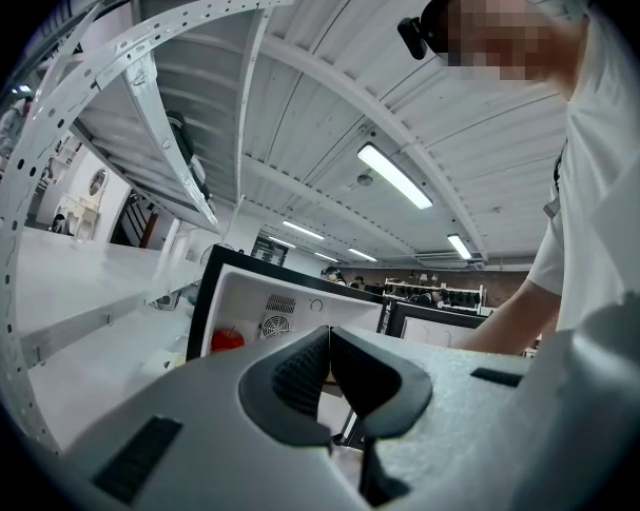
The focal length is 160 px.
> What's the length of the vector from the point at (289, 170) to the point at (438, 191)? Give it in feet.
7.8
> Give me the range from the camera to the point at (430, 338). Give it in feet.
1.0
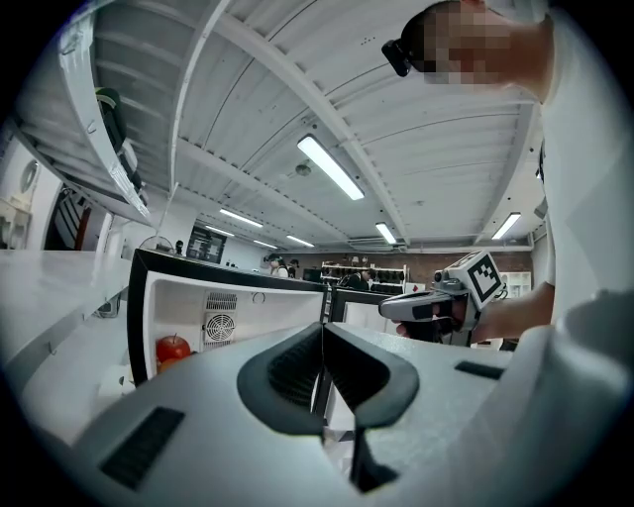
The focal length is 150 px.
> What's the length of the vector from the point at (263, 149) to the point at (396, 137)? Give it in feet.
5.8
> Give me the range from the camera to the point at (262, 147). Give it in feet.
5.9
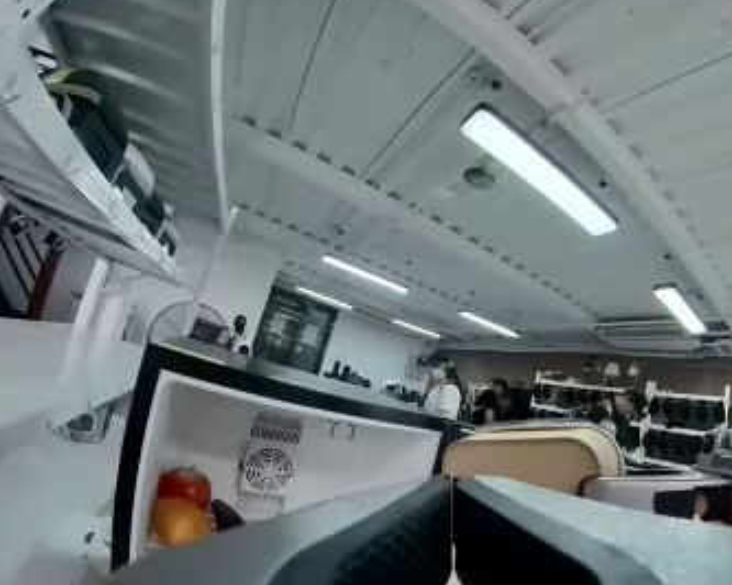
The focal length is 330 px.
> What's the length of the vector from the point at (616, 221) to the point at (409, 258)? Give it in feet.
8.7
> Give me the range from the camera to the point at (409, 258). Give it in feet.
13.5
